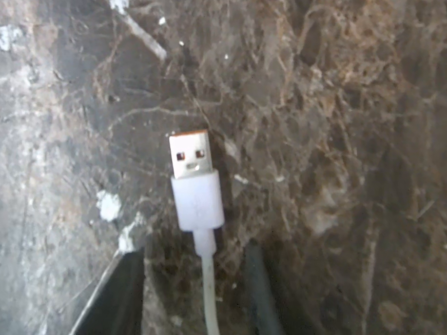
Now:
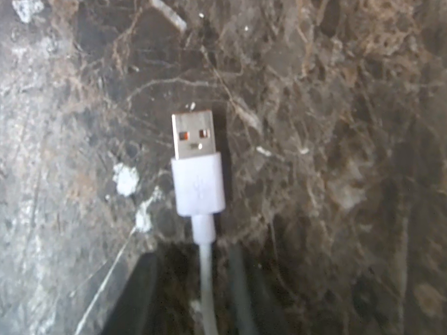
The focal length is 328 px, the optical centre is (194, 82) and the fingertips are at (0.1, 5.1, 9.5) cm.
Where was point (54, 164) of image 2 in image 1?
[39, 191]
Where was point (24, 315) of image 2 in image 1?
[17, 328]
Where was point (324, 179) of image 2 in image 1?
[298, 206]
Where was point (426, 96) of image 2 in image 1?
[402, 125]
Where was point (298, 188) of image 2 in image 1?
[273, 214]
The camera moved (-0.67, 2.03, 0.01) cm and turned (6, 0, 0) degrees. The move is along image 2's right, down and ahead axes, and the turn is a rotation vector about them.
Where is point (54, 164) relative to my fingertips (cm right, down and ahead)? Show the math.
Match in image 1: (39, 191)
Lens distortion: small
Without the rotation = (39, 191) rotated by (-6, 0, 0) degrees = (33, 231)
Shift in y = 231 - 164 = 67 px
Pixels from centre = 231 - 82 = 149 px
Depth = (focal length * move down - pixels from centre * move ahead) / shift = (328 * 2.03 - 149 * 0.01) / 67 = (665.84 - 1.49) / 67 = 664.35 / 67 = 9.9 cm
Right of the camera: about -4.3 cm
Down from the camera: about 2.3 cm
From the fingertips = (right, down, depth) - fingertips = (-4.3, 2.3, 9.9) - (0.1, 5.1, 9.5) = (-4.4, -2.8, 0.4) cm
Between the fingers? no
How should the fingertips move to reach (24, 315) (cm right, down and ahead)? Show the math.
Match in image 1: (17, 328)
Lens distortion: small
Without the rotation = (17, 328) rotated by (-6, 0, 0) degrees = (1, 386)
Shift in y = 386 - 315 = 71 px
Pixels from centre = 386 - 82 = 304 px
Depth = (focal length * move down - pixels from centre * move ahead) / shift = (328 * 2.03 - 304 * 0.01) / 71 = (665.84 - 3.04) / 71 = 662.8 / 71 = 9.3 cm
Right of the camera: about -4.9 cm
Down from the camera: about 6.2 cm
From the fingertips = (right, down, depth) - fingertips = (-4.9, 6.2, 9.3) - (0.1, 5.1, 9.5) = (-5.0, 1.1, -0.2) cm
Between the fingers? maybe
